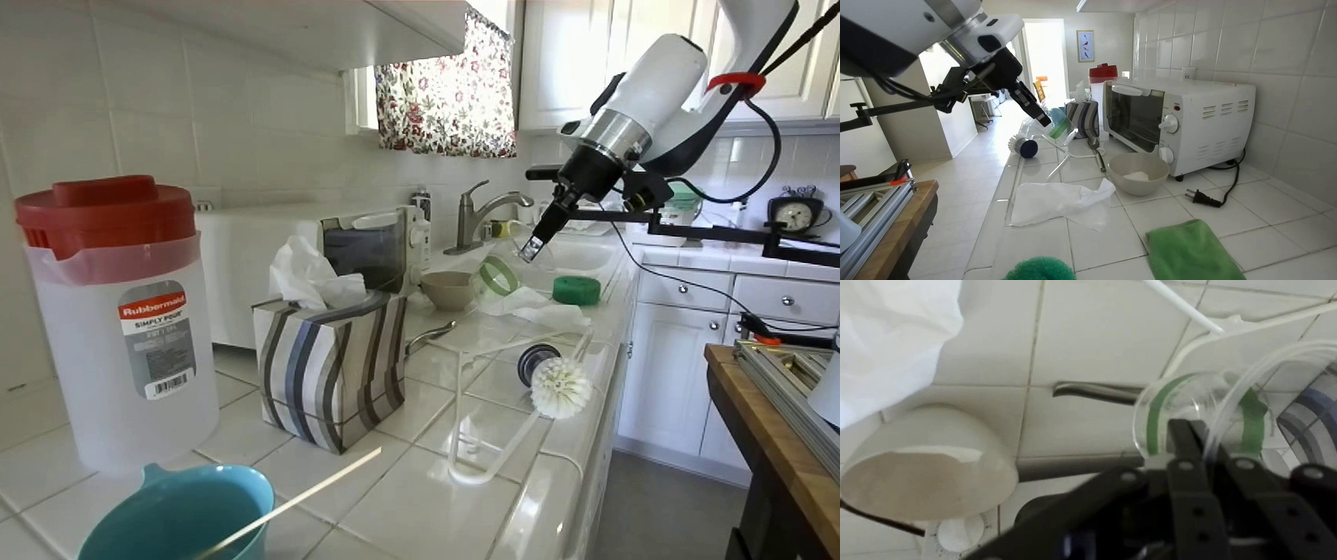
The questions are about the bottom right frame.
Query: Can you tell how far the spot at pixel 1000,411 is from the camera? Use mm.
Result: Approx. 363 mm
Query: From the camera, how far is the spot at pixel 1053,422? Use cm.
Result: Approx. 38.9 cm
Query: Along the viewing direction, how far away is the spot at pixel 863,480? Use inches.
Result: Approx. 13.1 in
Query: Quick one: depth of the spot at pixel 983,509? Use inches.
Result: Approx. 14.6 in
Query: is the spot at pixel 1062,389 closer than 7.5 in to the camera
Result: No
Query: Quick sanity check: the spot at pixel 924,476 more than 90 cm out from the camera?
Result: No
